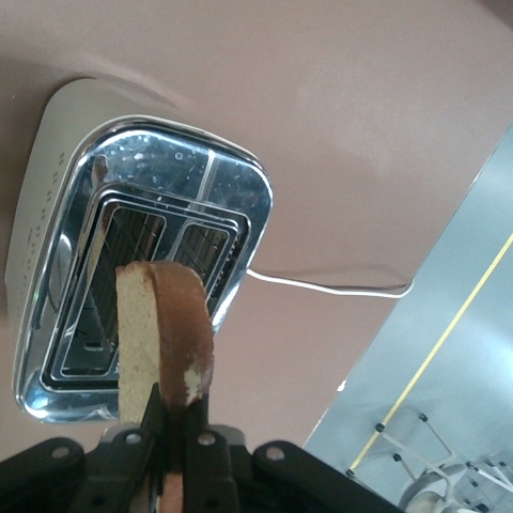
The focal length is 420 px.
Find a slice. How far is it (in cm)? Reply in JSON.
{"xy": [159, 337], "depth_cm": 14.3}
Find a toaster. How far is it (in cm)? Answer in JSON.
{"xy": [138, 230], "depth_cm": 27.8}
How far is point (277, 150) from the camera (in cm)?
50.9
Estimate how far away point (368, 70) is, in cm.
50.8
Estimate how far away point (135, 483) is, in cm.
9.4
